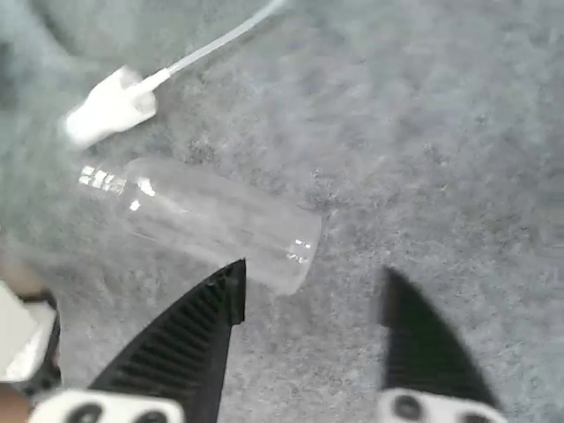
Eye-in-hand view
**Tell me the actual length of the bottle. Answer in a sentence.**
The physical length of the bottle comes to roughly 132 mm.

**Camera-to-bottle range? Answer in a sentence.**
The distance from the camera to the bottle is 217 mm.

